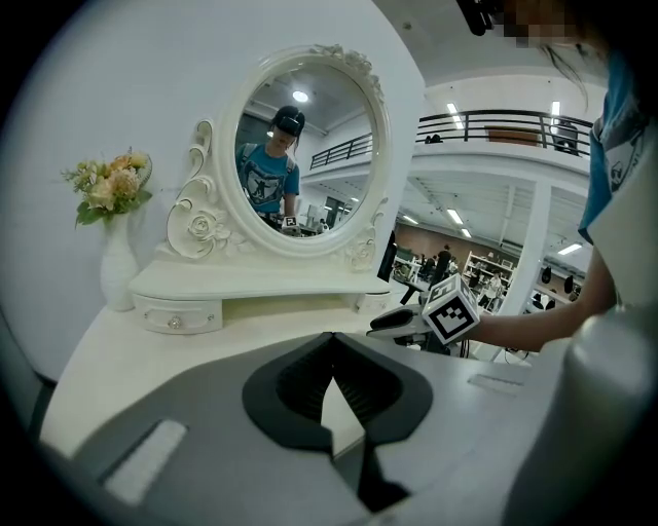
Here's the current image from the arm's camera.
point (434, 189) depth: 296.0cm
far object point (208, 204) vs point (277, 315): point (277, 315)
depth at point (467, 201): 272.0cm
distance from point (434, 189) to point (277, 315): 399.1cm
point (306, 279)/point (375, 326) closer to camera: point (375, 326)
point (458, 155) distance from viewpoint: 165.3cm
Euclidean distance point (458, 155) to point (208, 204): 293.2cm
